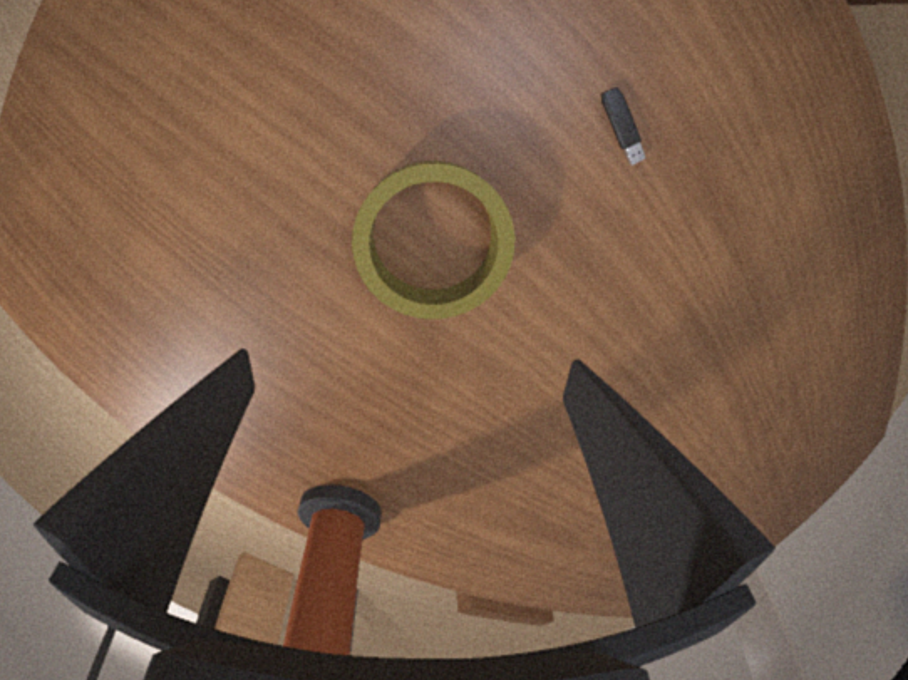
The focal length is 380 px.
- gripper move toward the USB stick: Right: 0.13 m, then up: 0.09 m, then forward: 0.13 m.
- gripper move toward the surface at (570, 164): Right: 0.10 m, then up: 0.06 m, then forward: 0.13 m.
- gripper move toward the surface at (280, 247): Left: 0.09 m, then up: 0.01 m, then forward: 0.14 m.
